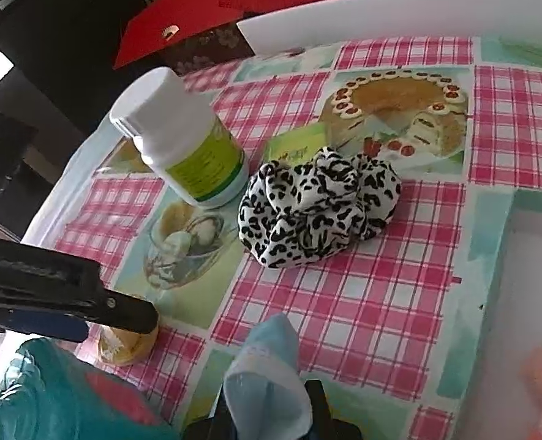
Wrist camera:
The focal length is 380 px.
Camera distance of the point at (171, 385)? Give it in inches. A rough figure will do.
8 inches.
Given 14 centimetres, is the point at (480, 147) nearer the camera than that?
No.
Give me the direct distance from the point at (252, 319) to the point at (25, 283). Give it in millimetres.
120 millimetres.
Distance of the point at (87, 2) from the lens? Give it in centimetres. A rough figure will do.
58 centimetres.
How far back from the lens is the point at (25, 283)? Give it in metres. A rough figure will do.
0.13 metres.
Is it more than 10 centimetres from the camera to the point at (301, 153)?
Yes.
